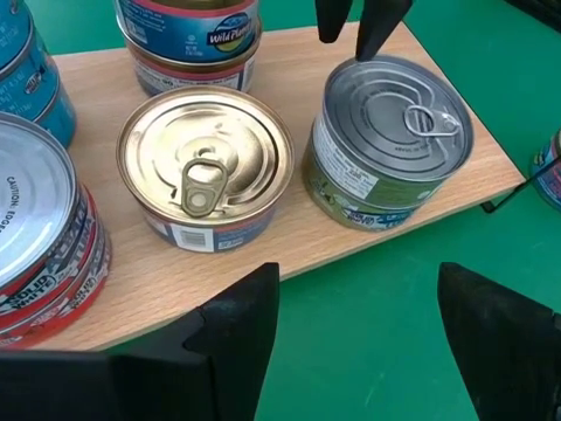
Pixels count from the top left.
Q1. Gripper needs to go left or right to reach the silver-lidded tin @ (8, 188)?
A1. Left, as far as I can tell.

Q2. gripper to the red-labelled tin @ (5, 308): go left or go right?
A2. The answer is left.

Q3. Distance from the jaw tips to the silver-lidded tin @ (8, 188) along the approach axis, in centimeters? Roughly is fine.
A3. Estimated 4 cm.

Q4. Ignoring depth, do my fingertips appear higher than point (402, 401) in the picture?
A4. Yes.

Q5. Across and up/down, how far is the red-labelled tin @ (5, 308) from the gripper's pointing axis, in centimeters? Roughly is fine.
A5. Shift 12 cm left and 2 cm down.

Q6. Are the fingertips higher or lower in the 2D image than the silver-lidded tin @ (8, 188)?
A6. In the 2D image, the fingertips appear lower than the silver-lidded tin @ (8, 188).

